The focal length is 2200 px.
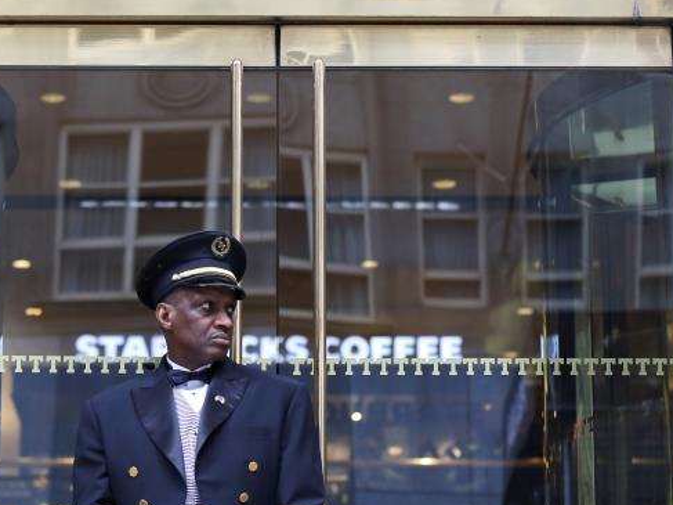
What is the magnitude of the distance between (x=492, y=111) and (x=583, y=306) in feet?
2.52

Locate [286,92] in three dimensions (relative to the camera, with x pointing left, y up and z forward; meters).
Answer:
(0.17, 0.54, 7.38)

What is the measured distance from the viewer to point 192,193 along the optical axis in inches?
310

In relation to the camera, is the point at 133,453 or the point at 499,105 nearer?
the point at 133,453

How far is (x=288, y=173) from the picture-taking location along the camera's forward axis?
24.4 ft

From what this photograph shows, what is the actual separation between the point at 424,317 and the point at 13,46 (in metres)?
1.98

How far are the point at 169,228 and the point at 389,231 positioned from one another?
2.71 ft

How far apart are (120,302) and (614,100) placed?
78.6 inches

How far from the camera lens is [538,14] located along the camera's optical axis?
7310mm

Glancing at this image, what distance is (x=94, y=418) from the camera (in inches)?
253

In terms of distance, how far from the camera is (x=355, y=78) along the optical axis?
24.2ft

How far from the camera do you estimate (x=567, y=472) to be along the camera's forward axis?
7.76 m

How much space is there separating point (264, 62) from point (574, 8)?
3.43 feet

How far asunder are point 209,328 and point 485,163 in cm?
168

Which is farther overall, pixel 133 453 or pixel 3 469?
pixel 3 469

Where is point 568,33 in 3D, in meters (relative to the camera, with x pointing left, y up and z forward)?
(-0.78, 0.73, 7.37)

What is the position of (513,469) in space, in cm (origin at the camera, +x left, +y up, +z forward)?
(-64, -79, 807)

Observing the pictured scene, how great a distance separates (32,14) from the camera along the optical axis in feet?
23.8

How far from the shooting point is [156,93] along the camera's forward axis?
7.41 metres

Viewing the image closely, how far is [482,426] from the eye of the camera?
26.3 feet

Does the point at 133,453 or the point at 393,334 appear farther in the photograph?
the point at 393,334
